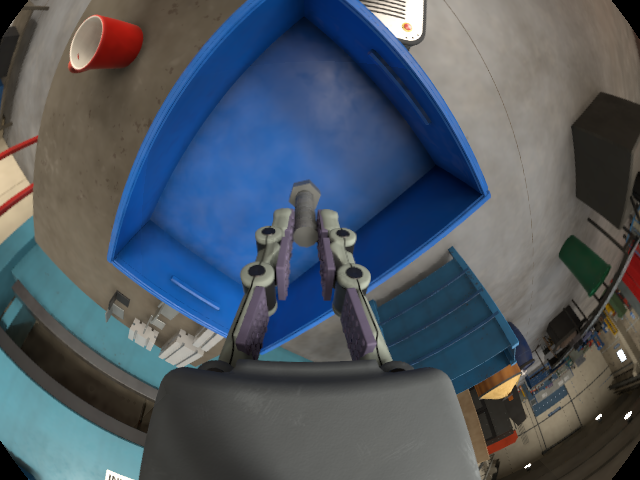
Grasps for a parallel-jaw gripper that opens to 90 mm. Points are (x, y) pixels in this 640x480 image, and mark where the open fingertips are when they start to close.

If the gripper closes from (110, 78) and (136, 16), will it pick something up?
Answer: No

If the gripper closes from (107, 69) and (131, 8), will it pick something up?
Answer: No

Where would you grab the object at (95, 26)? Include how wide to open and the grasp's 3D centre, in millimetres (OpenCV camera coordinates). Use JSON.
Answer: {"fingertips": [[91, 73], [112, 14]], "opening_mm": 90, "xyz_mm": [-297, -266, 113]}

